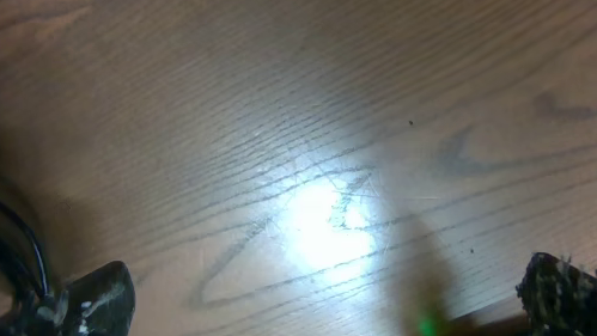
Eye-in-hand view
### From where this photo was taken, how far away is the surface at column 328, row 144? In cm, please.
27.4 cm

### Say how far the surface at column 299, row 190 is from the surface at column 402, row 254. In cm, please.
9.9 cm

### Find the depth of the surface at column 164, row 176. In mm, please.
288 mm

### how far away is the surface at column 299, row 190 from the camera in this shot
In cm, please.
28.9 cm

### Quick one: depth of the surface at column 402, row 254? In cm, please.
30.8 cm

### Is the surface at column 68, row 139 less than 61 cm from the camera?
yes

